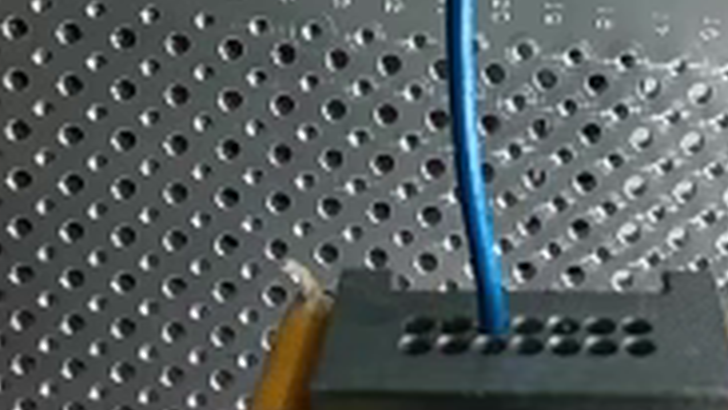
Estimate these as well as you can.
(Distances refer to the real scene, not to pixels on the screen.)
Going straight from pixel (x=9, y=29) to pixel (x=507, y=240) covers eight inches.
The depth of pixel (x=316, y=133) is nineteen inches.
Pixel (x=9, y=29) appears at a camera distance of nineteen inches.
